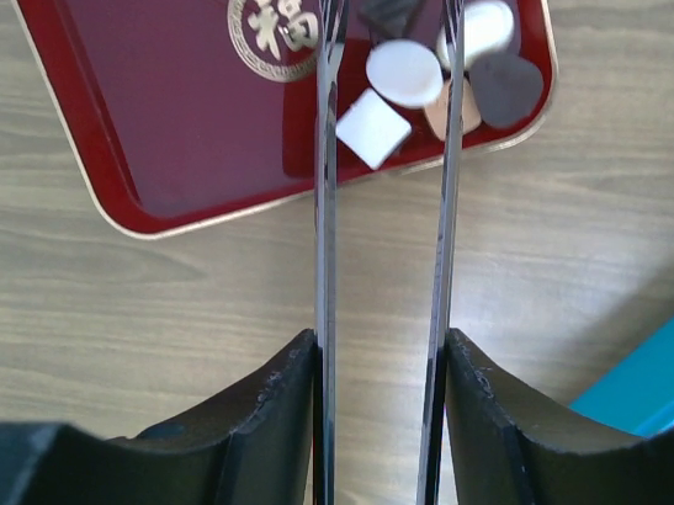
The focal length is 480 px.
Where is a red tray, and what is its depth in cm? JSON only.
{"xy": [189, 123], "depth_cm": 25.6}
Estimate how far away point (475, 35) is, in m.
0.22
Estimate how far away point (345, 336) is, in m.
0.28
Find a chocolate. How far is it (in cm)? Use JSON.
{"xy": [507, 81], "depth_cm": 21.7}
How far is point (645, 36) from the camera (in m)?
0.23
